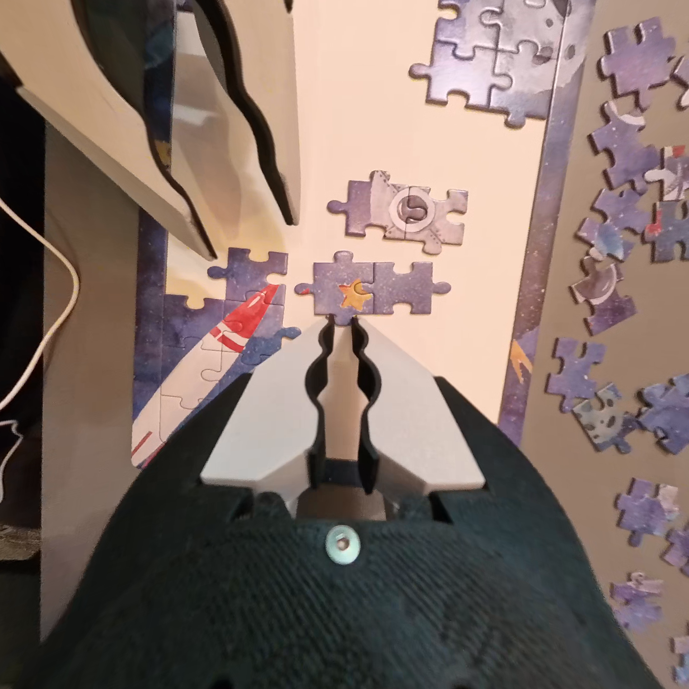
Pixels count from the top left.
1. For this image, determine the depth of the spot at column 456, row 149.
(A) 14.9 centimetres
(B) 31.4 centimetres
A
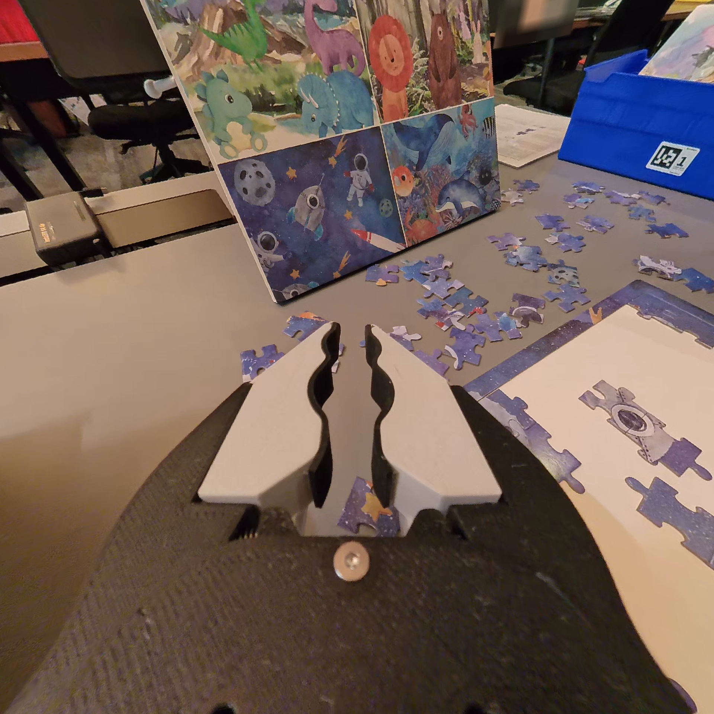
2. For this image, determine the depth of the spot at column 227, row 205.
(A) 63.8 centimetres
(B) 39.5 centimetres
B
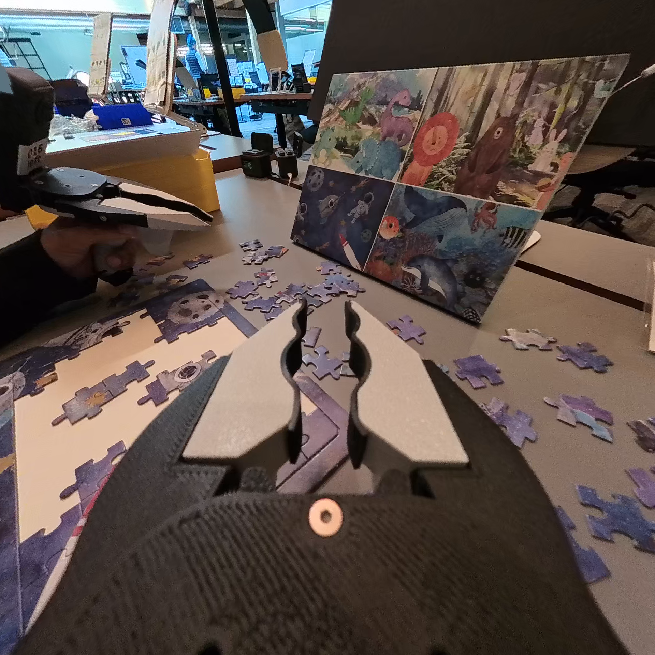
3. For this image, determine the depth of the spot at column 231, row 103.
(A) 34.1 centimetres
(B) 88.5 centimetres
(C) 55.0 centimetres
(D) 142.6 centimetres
D
